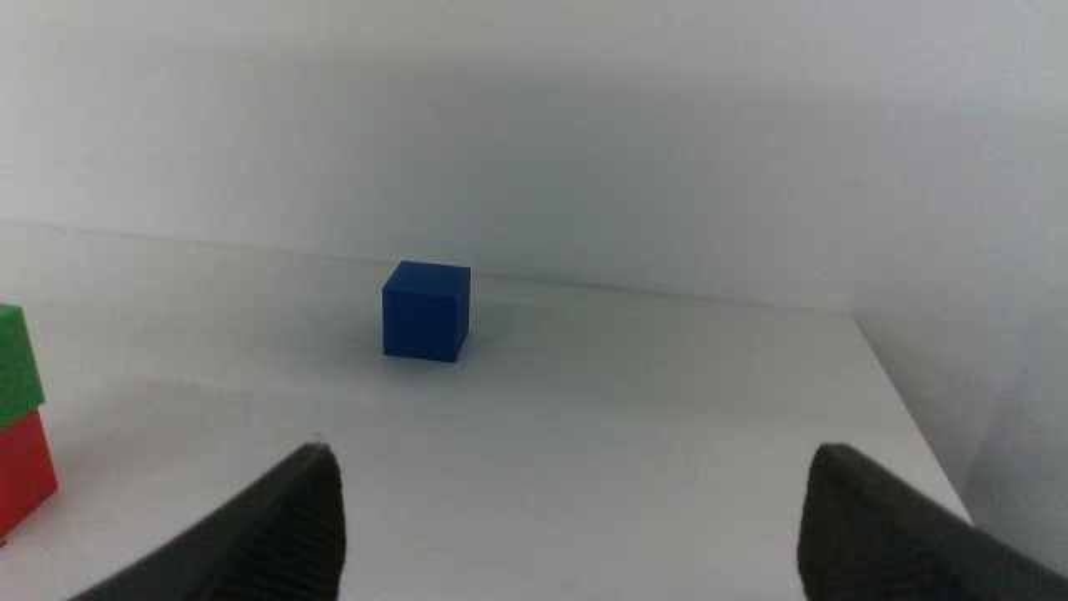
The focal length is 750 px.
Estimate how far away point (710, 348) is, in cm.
57.1
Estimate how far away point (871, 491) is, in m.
0.10
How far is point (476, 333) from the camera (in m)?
0.56
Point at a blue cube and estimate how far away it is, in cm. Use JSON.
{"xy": [428, 289], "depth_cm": 50.1}
